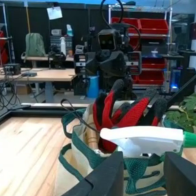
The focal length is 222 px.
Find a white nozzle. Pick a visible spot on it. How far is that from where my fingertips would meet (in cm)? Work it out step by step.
Where the fingertips would meet: pixel (145, 163), depth: about 11.0 cm
White nozzle: pixel (145, 139), depth: about 20.6 cm
Forward = object depth - fingertip depth = 20.6 - 11.0 = 9.6 cm
Right of the fingertips: about 0.9 cm
Down from the fingertips: about -0.6 cm
Straight-line distance = sqrt(forward^2 + right^2 + down^2) = sqrt(9.6^2 + 0.9^2 + (-0.6)^2) = 9.7 cm
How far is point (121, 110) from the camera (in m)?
0.339
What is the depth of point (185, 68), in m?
3.872
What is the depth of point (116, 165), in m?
0.088
